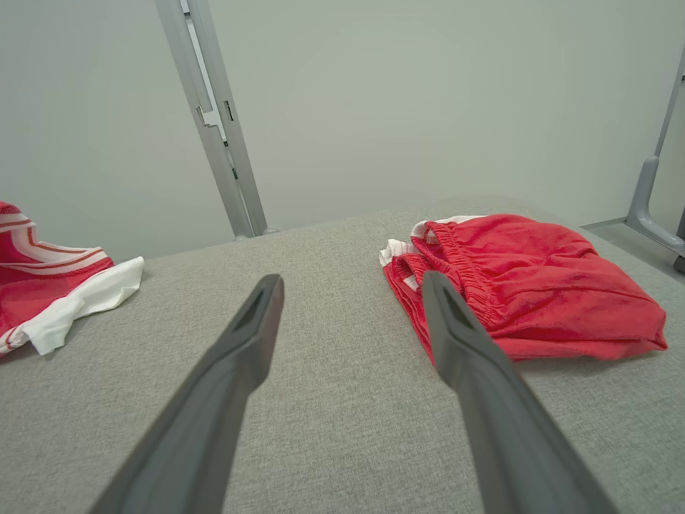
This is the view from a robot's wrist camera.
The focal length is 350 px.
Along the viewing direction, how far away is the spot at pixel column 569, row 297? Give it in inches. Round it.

I'd estimate 9in.

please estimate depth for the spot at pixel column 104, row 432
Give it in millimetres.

Maybe 217mm.

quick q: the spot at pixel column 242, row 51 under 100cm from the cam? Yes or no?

Yes

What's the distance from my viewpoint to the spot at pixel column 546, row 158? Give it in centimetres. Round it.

The depth is 81cm.

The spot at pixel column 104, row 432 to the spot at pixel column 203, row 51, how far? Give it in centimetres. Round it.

Just about 61cm.

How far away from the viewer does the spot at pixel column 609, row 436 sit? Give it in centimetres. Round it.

Somewhere near 19cm.

